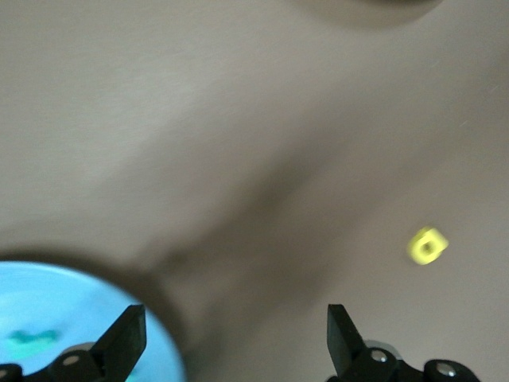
Q1. When adding a border on one side to centre the teal letter at pixel <33, 337>, which side is left without a border, left or right?
A1. right

Q2. If the blue plate at pixel <72, 310> gets towed away from the middle of the image, which side goes last, left or right?
A2. right

Q3. If the gripper moved sideways into the teal letter at pixel <33, 337>, which side of the gripper, left or right, would lead into the contact, as the camera sees it?
A3. left

